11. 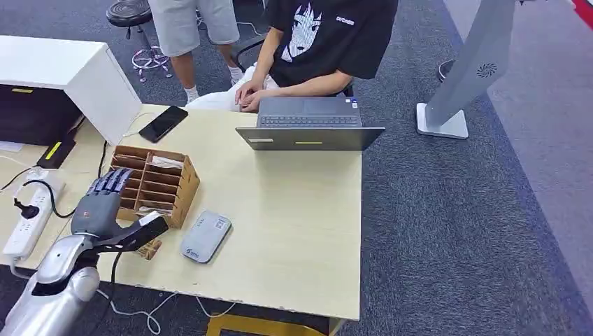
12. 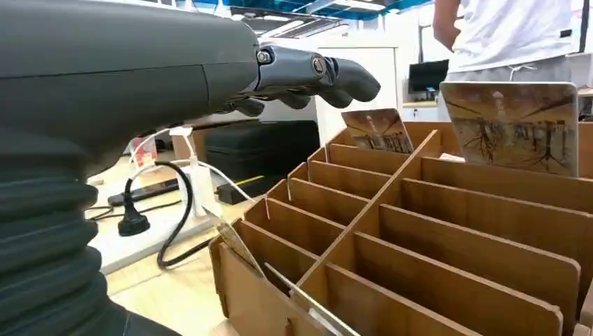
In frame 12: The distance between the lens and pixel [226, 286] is 26.1 cm.
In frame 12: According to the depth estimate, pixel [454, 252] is 17.0 cm from the camera.
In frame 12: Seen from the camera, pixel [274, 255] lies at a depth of 22.7 cm.
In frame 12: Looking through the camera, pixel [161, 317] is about 28.2 cm away.
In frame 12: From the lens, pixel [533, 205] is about 16.0 cm away.
